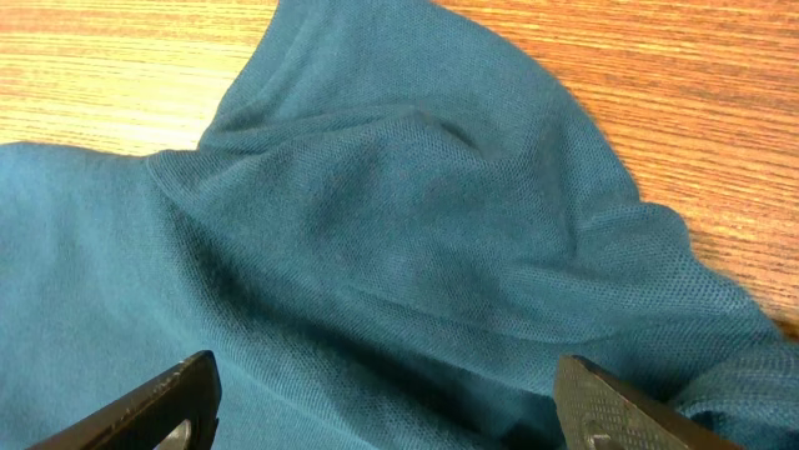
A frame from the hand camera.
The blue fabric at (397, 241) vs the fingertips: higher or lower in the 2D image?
Higher
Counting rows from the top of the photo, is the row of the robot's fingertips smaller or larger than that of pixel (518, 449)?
Smaller
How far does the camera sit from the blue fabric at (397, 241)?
14.6cm
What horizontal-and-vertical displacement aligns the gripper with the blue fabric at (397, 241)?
Right by 0.0cm / up by 0.5cm
